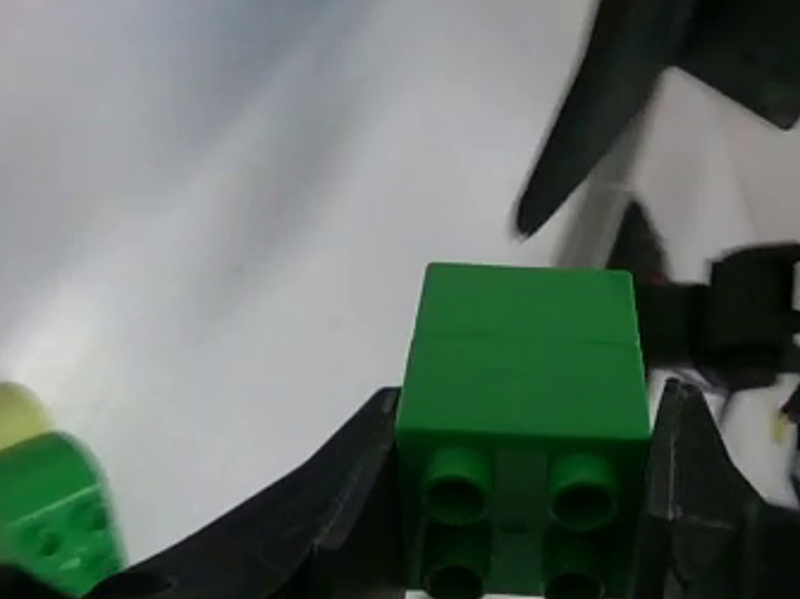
**If I flick the green lego at (x=524, y=402) sideways toward whichever left-or-right border of the image is farthest, does it go left or right? Return JSON.**
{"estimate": "left"}

**In photo terms, if a rope tied to the green lego at (x=524, y=402) is pulled rightwards, does the green lego at (x=524, y=402) move away from the centre or toward the centre? Return JSON.**
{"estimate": "away from the centre"}

